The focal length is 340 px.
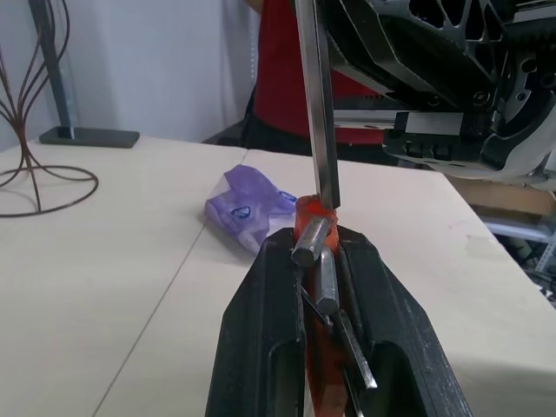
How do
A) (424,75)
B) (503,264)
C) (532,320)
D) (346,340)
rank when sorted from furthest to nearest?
(503,264)
(532,320)
(424,75)
(346,340)

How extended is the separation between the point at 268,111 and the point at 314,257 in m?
0.756

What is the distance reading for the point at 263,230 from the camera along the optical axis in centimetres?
35.2

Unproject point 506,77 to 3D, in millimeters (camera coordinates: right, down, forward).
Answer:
(70, -41, 105)

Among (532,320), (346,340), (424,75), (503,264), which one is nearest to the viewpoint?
(346,340)

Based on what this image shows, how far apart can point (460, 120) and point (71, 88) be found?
0.950 meters

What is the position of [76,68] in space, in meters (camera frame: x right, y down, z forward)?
(-0.497, -0.347, 0.830)

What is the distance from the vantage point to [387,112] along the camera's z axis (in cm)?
11.9

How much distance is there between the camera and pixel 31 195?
44.2cm

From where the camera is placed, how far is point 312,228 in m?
0.078

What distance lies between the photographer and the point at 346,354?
6.4cm

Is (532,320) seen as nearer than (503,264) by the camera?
Yes

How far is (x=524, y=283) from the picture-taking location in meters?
0.378

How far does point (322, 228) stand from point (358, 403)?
0.035 meters

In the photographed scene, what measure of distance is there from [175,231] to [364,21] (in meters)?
0.358

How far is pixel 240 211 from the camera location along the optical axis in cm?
38.2

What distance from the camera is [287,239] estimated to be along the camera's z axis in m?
0.082

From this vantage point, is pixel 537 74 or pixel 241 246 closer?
pixel 537 74

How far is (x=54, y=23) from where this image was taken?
0.718 metres

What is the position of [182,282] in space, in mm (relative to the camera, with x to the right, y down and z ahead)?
(-92, 70, 326)

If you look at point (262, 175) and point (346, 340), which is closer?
point (346, 340)

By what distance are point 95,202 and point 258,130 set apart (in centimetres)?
45.3

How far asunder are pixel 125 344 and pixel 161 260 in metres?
0.105
